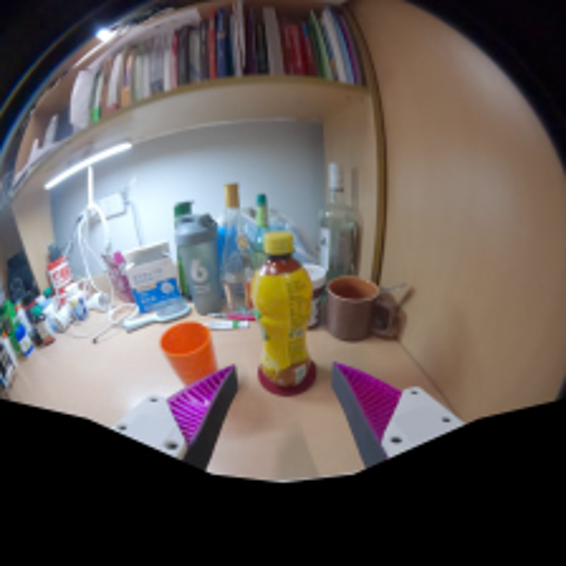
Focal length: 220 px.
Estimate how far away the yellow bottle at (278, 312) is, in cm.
23.7
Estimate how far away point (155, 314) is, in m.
0.465
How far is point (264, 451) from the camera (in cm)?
20.7
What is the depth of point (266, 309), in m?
0.225
